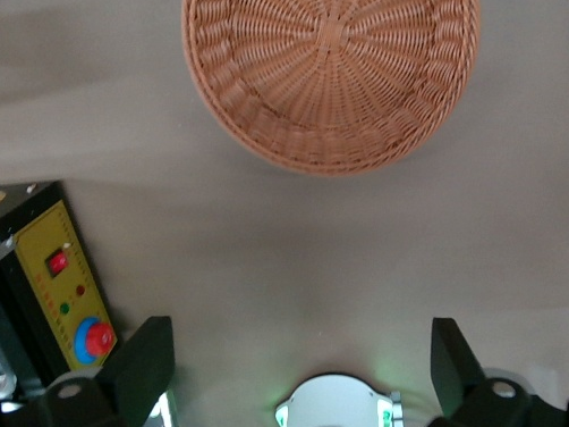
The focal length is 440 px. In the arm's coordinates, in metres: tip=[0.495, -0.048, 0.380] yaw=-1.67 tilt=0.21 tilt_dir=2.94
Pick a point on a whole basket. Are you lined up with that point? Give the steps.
Whole basket: at (331, 30)
Going straight down, the gripper lands at: (332, 110)
Gap right in the image: about -0.001 m
Gap up in the image: about 0.088 m
Image right, in the arm's axes = (cos(yaw), sin(yaw)) = (cos(-1.67), sin(-1.67)) = (-0.099, -0.995)
Image up, in the arm's axes = (-sin(yaw), cos(yaw)) = (0.995, -0.099)
Move = gap right * image right + gap up * image up = -0.001 * (-0.099, -0.995) + 0.088 * (0.995, -0.099) = (0.088, -0.008) m
Target = tip + move = (0.495, -0.048) + (0.088, -0.008) = (0.583, -0.056) m
Length of the move = sqrt(0.088^2 + (-0.008)^2) = 0.088 m
Lined up (within 0.02 m)? 0.088 >= 0.02, so no
